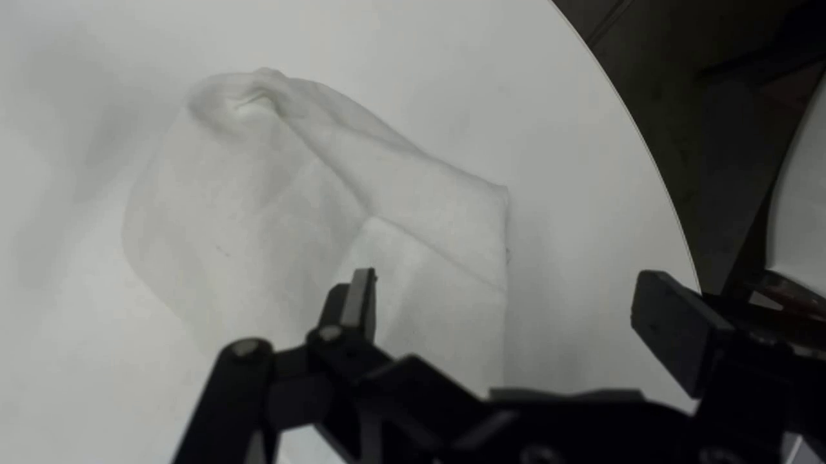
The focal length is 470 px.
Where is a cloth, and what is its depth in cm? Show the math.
Location: (288, 194)
Edge pixels: (132, 194), (505, 251)
Apparent size = sqrt((505 - 132)**2 + (251 - 194)**2) = 377 px
Real size ~ 20.0 cm
Distance = focal length * real size / apparent size = 470 * 20.0 / 377 = 24.9 cm
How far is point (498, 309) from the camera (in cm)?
26.4
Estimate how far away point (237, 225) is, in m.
0.229
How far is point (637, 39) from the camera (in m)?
1.167
